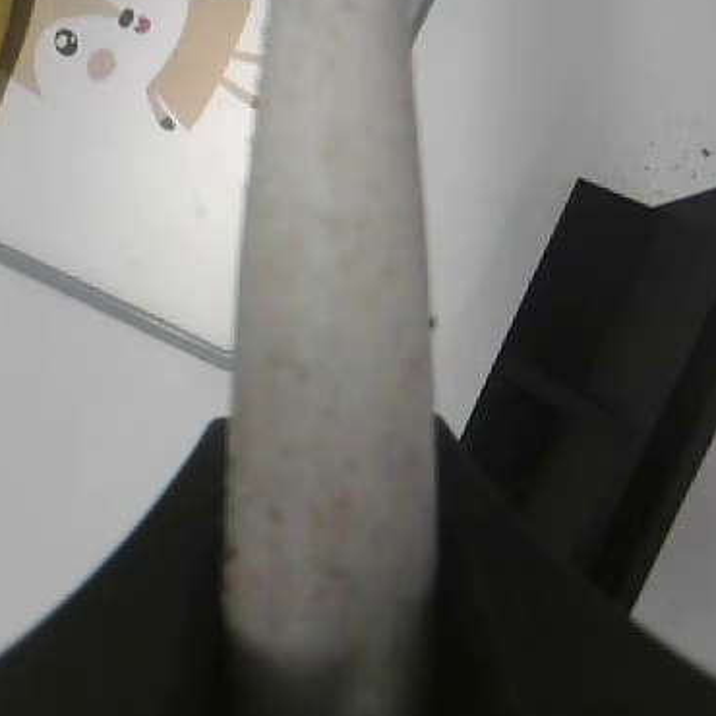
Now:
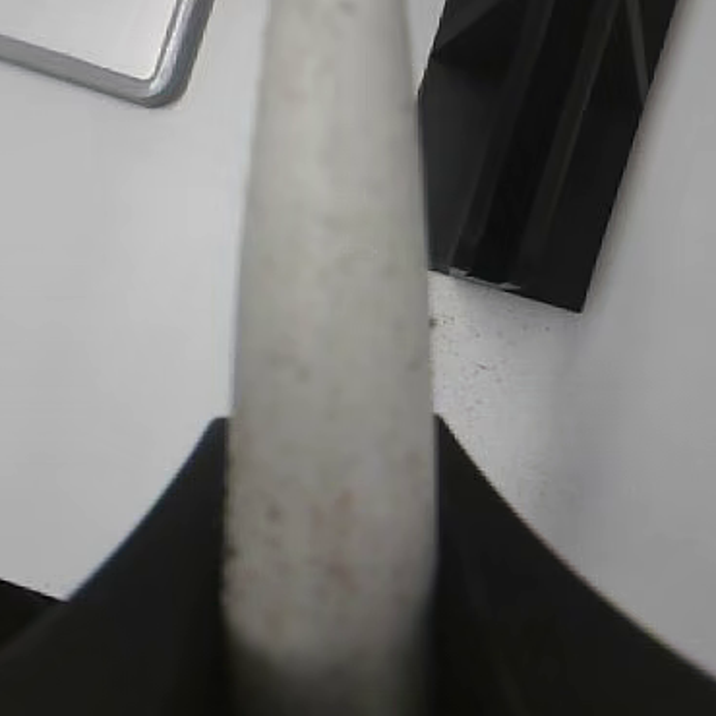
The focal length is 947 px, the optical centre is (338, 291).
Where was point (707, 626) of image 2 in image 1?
out of view
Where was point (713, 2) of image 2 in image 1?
out of view
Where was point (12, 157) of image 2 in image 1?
[96, 398]
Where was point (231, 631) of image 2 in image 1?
on the gripper
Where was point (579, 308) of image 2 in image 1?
hidden
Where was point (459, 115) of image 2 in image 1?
[515, 449]
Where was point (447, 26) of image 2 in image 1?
[513, 358]
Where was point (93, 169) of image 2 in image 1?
[170, 419]
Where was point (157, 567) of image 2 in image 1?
on the gripper
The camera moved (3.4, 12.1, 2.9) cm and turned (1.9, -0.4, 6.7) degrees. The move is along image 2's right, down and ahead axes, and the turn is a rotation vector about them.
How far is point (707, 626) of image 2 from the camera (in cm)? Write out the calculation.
In image 1: out of view, so can't triangulate
Depth ≈ 34.2 cm
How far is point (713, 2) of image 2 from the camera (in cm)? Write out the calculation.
In image 1: out of view, so can't triangulate
Depth ≈ 34.0 cm
